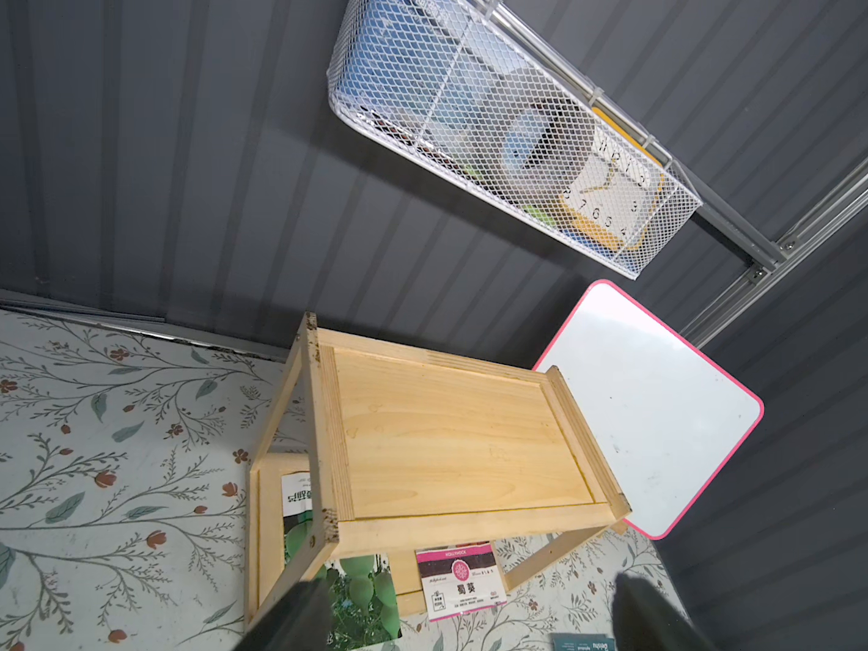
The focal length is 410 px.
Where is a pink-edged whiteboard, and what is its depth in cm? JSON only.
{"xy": [672, 414], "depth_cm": 65.3}
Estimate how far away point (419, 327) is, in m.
0.67
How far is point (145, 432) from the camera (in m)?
0.43
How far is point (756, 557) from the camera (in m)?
0.70
